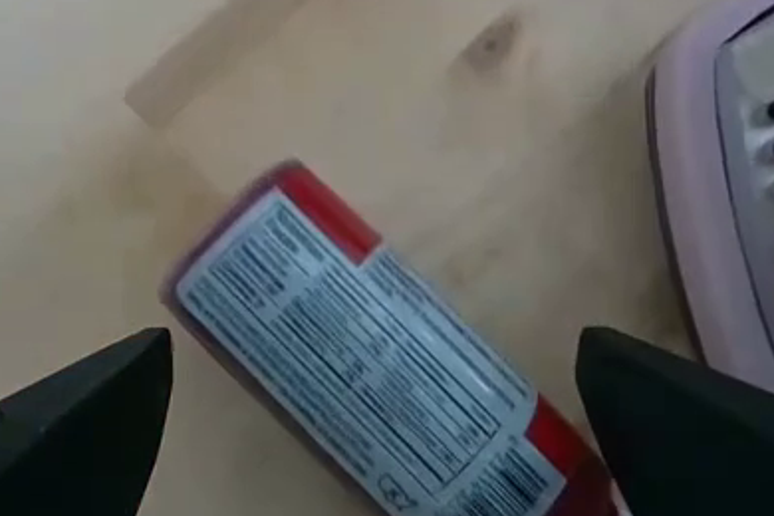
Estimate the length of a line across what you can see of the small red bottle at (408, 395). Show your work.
True size ≈ 3.1 cm
Endpoints: (335, 470), (472, 331)
Size in the image = √((472 − 335)² + (470 − 331)²) = 195 px
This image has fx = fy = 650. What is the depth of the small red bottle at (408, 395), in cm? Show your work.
Depth = focal length × true size ÷ size in the image = 650 × 3.1 ÷ 195 = 10.3 cm
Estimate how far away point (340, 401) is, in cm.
10.0
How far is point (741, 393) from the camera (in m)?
0.078
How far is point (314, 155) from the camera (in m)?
0.135
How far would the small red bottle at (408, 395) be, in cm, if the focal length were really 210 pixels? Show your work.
Depth = focal length × true size ÷ size in the image = 210 × 3.1 ÷ 195 = 3.3 cm
